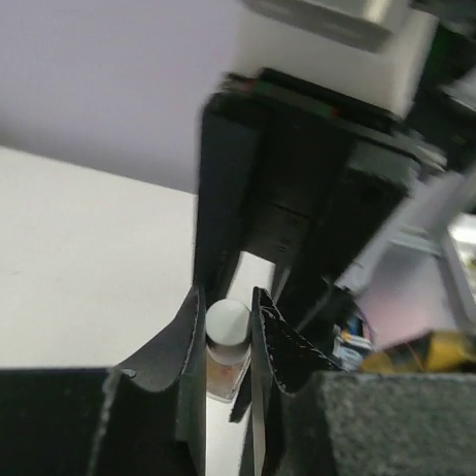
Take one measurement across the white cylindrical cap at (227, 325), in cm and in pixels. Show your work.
Physical size ≈ 2.3 cm
Edge pixels: (226, 364), (228, 299)
Size in the image = √((228 - 226)² + (364 - 299)²) = 65 px
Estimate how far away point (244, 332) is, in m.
0.130
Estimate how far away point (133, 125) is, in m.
0.808
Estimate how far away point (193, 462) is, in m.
0.072
